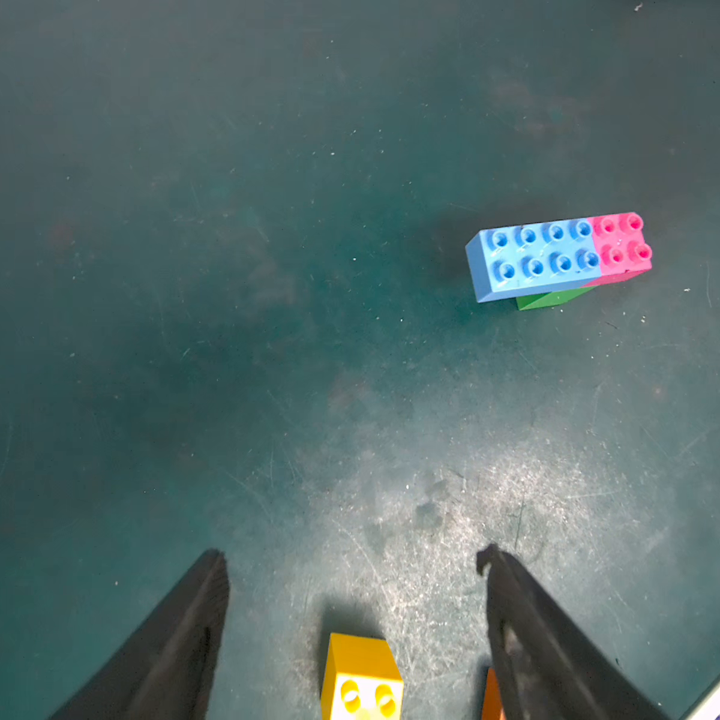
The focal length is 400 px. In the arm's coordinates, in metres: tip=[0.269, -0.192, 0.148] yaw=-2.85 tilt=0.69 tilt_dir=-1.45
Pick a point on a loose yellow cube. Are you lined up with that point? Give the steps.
Loose yellow cube: pixel (362, 680)
Spot straight below the gripper: (320, 501)
Offset right in the image ≈ 0.018 m
Offset up in the image ≈ -0.067 m
Image right, in the arm's axes = (cos(yaw), sin(yaw)) = (cos(-2.85), sin(-2.85)) = (-0.958, -0.287)
Image up, in the arm's axes = (-sin(yaw), cos(yaw)) = (0.287, -0.958)
Move = offset right × image right + offset up × image up = 0.018 × (-0.958, -0.287) + (-0.067) × (0.287, -0.958) = (-0.036, 0.059) m
Target = tip + move = (0.269, -0.192) + (-0.036, 0.059) = (0.233, -0.133) m
Length of the move = √((-0.036)² + 0.059²) = 0.069 m
Lined up (within 0.02 m)? 0.069 ≥ 0.02, so no
